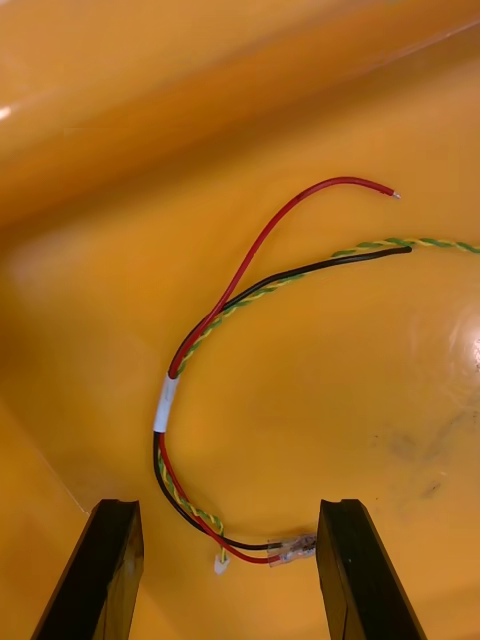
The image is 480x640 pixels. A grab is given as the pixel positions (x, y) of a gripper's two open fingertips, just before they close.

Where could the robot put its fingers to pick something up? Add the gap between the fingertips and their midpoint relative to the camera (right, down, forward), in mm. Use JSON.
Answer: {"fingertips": [[324, 220], [331, 299]], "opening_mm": 25, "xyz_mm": [30, -18, 123]}

